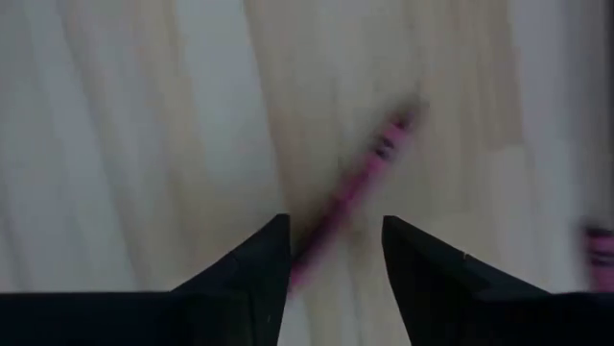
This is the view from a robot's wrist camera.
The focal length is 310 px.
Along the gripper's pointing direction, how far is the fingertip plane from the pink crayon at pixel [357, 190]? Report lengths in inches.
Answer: Roughly 0.3 inches ahead of the tips.
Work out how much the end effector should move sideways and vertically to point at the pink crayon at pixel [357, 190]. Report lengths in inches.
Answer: Go 0.3 inches right and 0.4 inches up.
